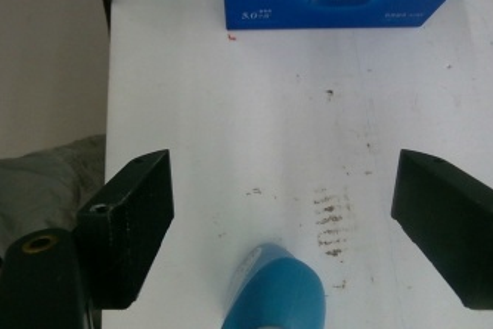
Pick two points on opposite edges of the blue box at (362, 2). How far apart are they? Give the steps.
True span: about 24.1 cm
Opposite edges: (225, 2), (442, 2)
Apparent span = 442 - 225 = 217 px
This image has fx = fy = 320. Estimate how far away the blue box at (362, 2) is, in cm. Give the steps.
Distance from the camera = focal length * true span / apparent span = 320 * 24.1 / 217 = 35.5 cm
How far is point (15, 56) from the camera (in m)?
1.09
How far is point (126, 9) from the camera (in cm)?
39.4
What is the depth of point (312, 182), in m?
0.35
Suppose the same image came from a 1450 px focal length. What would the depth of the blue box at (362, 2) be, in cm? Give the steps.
Distance from the camera = focal length * true span / apparent span = 1450 * 24.1 / 217 = 161.0 cm
